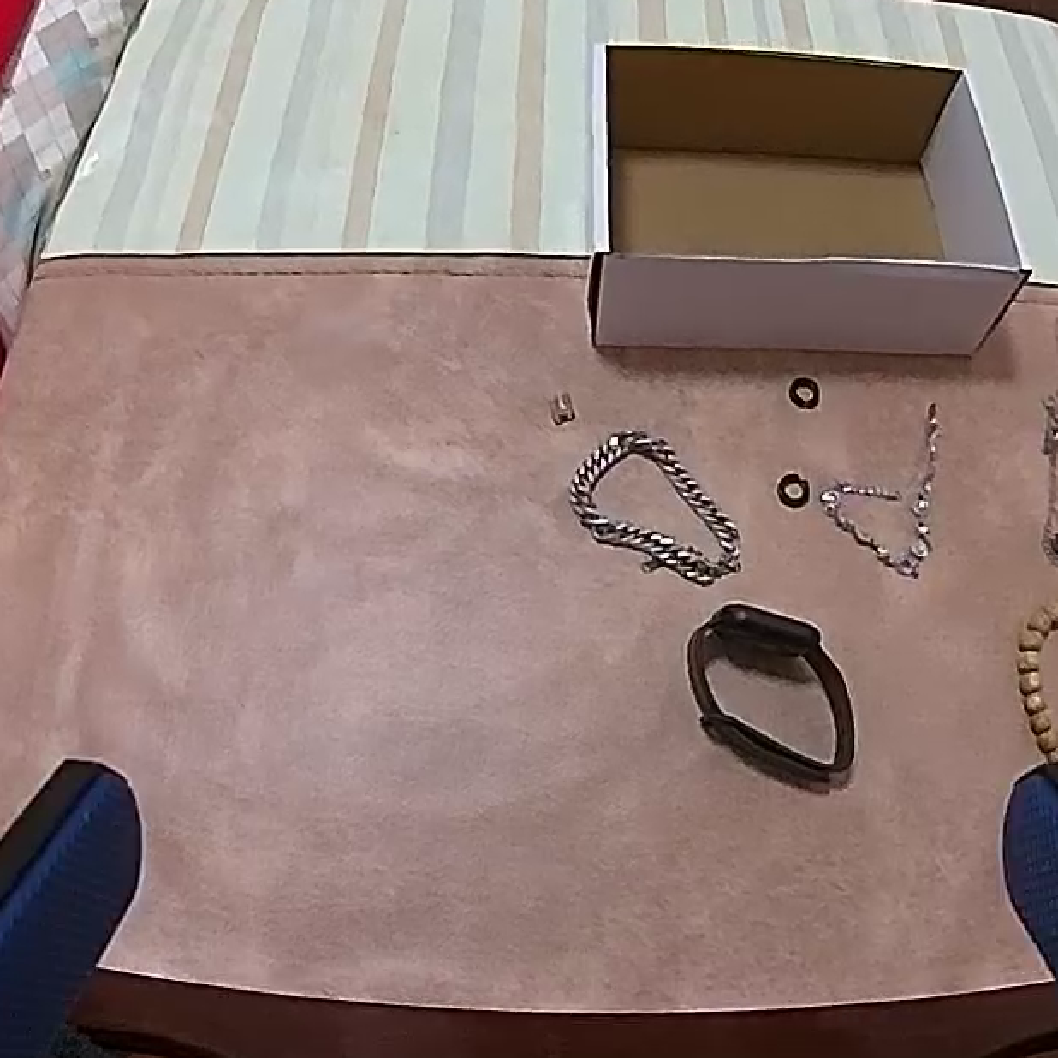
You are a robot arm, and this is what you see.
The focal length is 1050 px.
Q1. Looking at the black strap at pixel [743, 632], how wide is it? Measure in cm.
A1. about 5.7 cm

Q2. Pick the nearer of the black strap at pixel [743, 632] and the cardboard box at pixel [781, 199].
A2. the black strap

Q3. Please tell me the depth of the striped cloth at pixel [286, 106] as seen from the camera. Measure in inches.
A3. about 20.4 in

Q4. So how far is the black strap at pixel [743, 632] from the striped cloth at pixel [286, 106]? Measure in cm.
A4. about 35.6 cm

